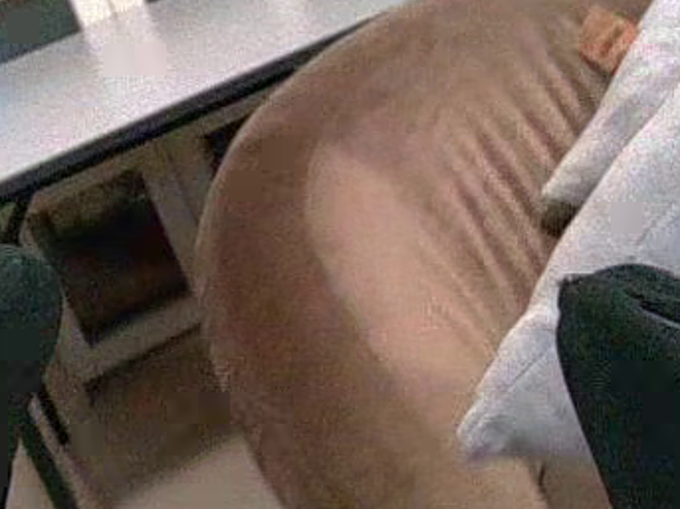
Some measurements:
Compared with the spot at x=673, y=226, is the spot at x=447, y=218 closer to the camera?
Answer:
No.
I'm checking: the spot at x=387, y=405 further than 20 cm from the camera?
Answer:
Yes.
What is the distance between the camera and the spot at x=357, y=359, in centimeters? Roughly is fine.
Answer:
Close to 52 cm.
So how far is the spot at x=673, y=226 from the spot at x=357, y=359, in centimeters? Roughly is fine.
Answer:
That's roughly 24 cm.
